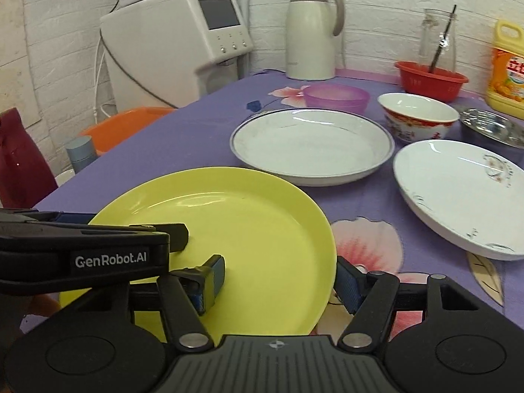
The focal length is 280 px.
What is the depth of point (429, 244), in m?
0.20
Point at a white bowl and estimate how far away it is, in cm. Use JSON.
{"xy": [480, 201], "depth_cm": 23.0}
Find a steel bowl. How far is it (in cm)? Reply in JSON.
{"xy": [490, 123], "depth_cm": 32.8}
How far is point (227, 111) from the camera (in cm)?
45.9
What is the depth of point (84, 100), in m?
0.77
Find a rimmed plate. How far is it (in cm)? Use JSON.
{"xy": [274, 238], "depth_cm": 16.4}
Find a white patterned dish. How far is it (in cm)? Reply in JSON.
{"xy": [303, 146], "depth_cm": 32.6}
